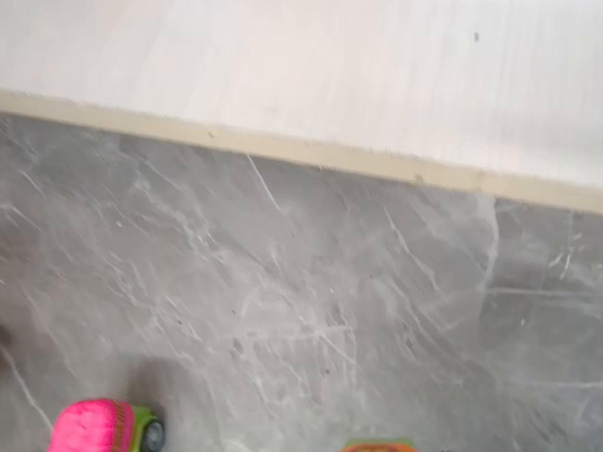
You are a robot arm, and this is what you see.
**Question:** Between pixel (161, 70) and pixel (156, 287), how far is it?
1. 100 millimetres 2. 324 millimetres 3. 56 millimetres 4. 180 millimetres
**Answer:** 1

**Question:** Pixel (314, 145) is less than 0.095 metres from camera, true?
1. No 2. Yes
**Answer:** 1

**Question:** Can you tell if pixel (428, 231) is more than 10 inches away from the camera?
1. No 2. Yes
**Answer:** 1

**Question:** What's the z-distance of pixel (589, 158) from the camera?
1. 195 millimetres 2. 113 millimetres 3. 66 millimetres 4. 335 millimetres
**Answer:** 2

